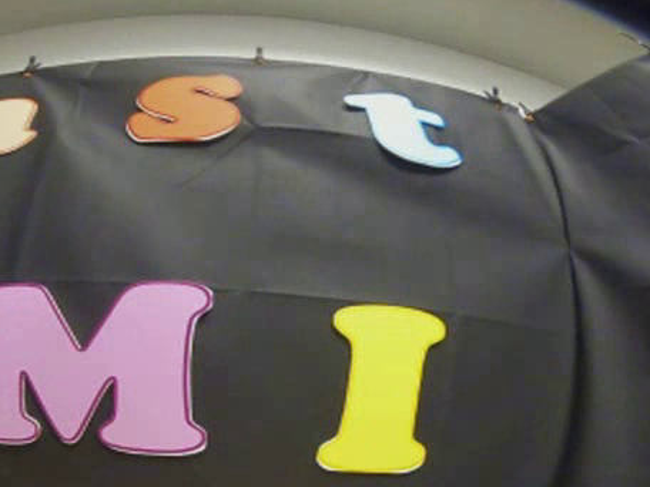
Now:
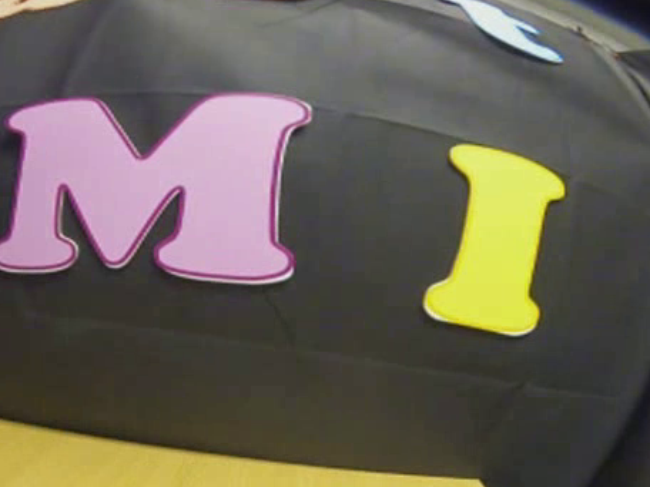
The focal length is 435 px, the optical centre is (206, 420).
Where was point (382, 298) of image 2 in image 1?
[284, 454]
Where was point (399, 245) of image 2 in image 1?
[294, 410]
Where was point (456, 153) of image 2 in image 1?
[340, 317]
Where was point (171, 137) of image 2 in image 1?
[102, 329]
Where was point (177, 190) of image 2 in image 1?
[111, 379]
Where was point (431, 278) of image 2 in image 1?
[321, 437]
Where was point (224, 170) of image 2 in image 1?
[145, 360]
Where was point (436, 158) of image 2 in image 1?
[322, 326]
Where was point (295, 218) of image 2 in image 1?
[206, 397]
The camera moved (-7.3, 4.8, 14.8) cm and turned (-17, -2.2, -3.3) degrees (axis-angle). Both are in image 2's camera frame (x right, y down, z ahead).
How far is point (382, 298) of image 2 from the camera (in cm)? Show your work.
Same point in image 1: (284, 454)
Lens distortion: too large to triangulate
Estimated depth: about 46.9 cm
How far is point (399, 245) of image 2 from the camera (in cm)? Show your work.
Same point in image 1: (294, 410)
Lens distortion: too large to triangulate
Estimated depth: about 43.1 cm
